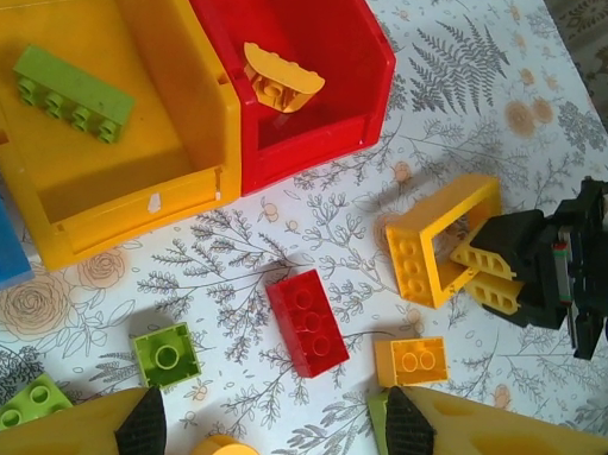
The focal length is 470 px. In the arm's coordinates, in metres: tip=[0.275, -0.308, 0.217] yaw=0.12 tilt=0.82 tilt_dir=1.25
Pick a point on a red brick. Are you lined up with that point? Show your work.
Red brick: at (307, 322)
Going straight down, the gripper lands at: (133, 384)
Error right in the image ≈ 0.105 m
Error up in the image ≈ 0.038 m
Image right, in the arm's axes = (cos(yaw), sin(yaw)) = (cos(0.12), sin(0.12)) = (0.993, 0.120)
Image up, in the arm's axes = (-sin(yaw), cos(yaw)) = (-0.120, 0.993)
Move = error right · image right + error up · image up = 0.105 · (0.993, 0.120) + 0.038 · (-0.120, 0.993) = (0.100, 0.050) m
Goal = tip + move = (0.275, -0.308) + (0.100, 0.050) = (0.375, -0.258) m
Distance to move = √(0.100² + 0.050²) = 0.112 m
Lined up (within 0.02 m)? 0.112 ≥ 0.02, so no
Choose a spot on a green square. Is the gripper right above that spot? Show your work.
Green square: at (168, 354)
Going straight down, the gripper lands at: (133, 384)
Error right in the image ≈ 0.016 m
Error up in the image ≈ 0.017 m
Image right, in the arm's axes = (cos(yaw), sin(yaw)) = (cos(0.12), sin(0.12)) = (0.993, 0.120)
Image up, in the arm's axes = (-sin(yaw), cos(yaw)) = (-0.120, 0.993)
Move = error right · image right + error up · image up = 0.016 · (0.993, 0.120) + 0.017 · (-0.120, 0.993) = (0.014, 0.019) m
Goal = tip + move = (0.275, -0.308) + (0.014, 0.019) = (0.289, -0.289) m
Distance to move = √(0.014² + 0.019²) = 0.024 m
Lined up (within 0.02 m)? 0.024 ≥ 0.02, so no
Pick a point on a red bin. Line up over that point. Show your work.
Red bin: at (345, 132)
Going straight down, the gripper lands at: (133, 384)
Error right in the image ≈ 0.125 m
Error up in the image ≈ 0.164 m
Image right, in the arm's axes = (cos(yaw), sin(yaw)) = (cos(0.12), sin(0.12)) = (0.993, 0.120)
Image up, in the arm's axes = (-sin(yaw), cos(yaw)) = (-0.120, 0.993)
Move = error right · image right + error up · image up = 0.125 · (0.993, 0.120) + 0.164 · (-0.120, 0.993) = (0.104, 0.178) m
Goal = tip + move = (0.275, -0.308) + (0.104, 0.178) = (0.379, -0.130) m
Distance to move = √(0.104² + 0.178²) = 0.206 m
Lined up to begin with (within 0.02 m)? 0.206 ≥ 0.02, so no
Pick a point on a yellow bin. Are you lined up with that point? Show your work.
Yellow bin: at (138, 209)
Going straight down, the gripper lands at: (133, 384)
Error right in the image ≈ -0.009 m
Error up in the image ≈ 0.094 m
Image right, in the arm's axes = (cos(yaw), sin(yaw)) = (cos(0.12), sin(0.12)) = (0.993, 0.120)
Image up, in the arm's axes = (-sin(yaw), cos(yaw)) = (-0.120, 0.993)
Move = error right · image right + error up · image up = -0.009 · (0.993, 0.120) + 0.094 · (-0.120, 0.993) = (-0.020, 0.092) m
Goal = tip + move = (0.275, -0.308) + (-0.020, 0.092) = (0.255, -0.216) m
Distance to move = √((-0.020)² + 0.092²) = 0.094 m
Lined up (within 0.02 m)? 0.094 ≥ 0.02, so no
